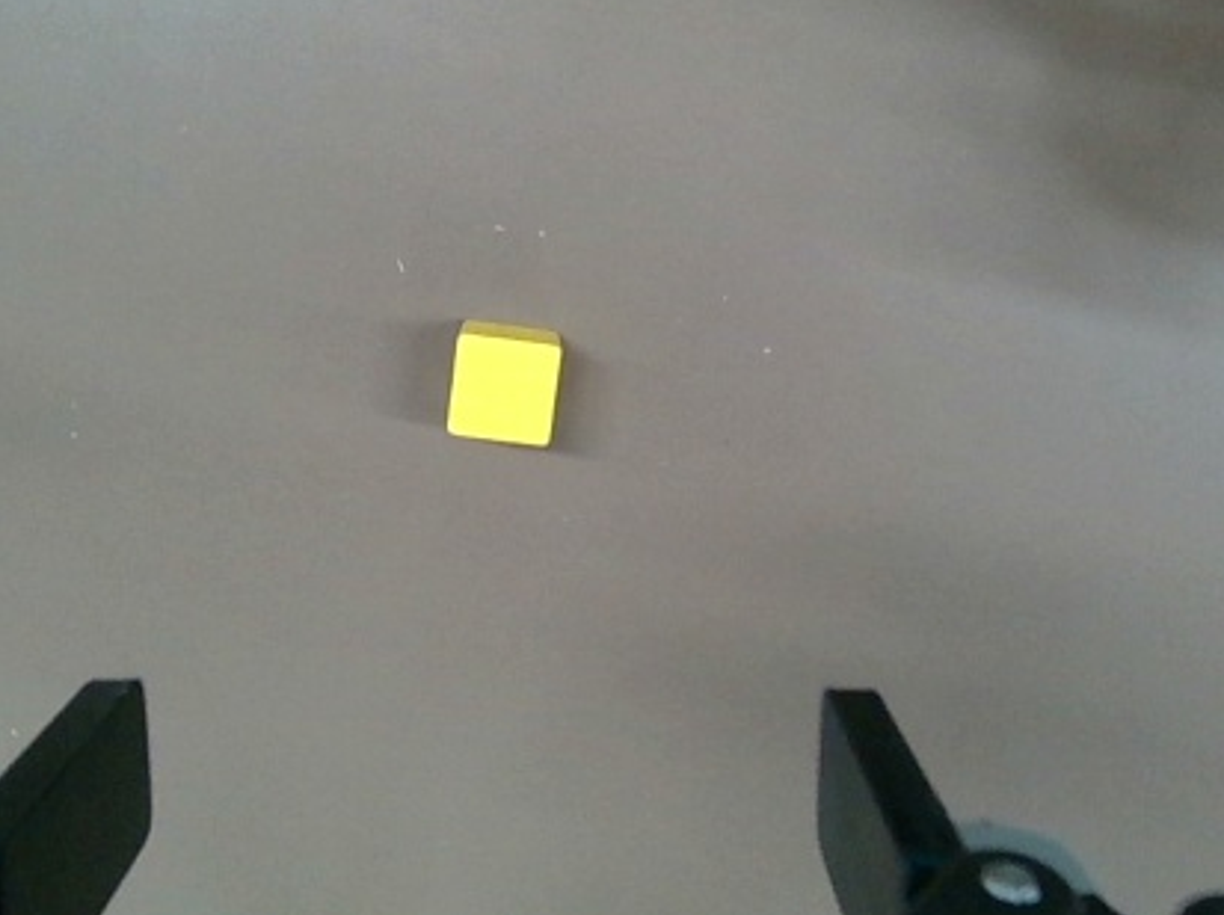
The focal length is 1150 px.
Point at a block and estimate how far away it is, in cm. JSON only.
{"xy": [508, 389], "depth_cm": 54.7}
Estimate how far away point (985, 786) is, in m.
0.623
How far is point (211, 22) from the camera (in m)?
0.573
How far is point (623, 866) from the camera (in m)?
0.628
